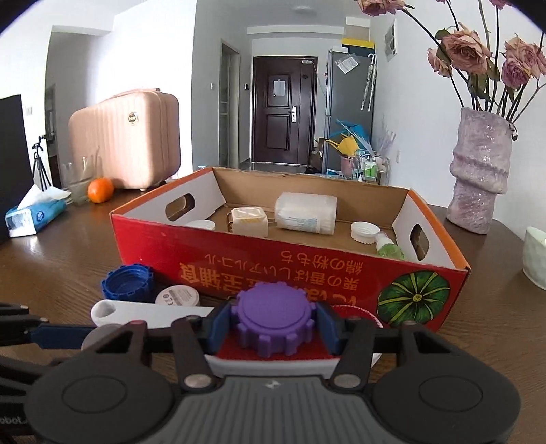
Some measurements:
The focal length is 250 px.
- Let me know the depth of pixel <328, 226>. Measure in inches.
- Looks like 12.9 in.
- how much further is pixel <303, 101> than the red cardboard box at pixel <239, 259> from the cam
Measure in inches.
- Roughly 146.6 in farther from the camera.
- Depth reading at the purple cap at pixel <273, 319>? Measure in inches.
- Somewhere near 5.0 in.
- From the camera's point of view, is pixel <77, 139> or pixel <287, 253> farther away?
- Farther: pixel <77, 139>
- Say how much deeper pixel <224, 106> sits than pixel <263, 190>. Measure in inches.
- The gap is 113.9 in.
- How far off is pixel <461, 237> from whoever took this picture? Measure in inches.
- Close to 14.4 in.
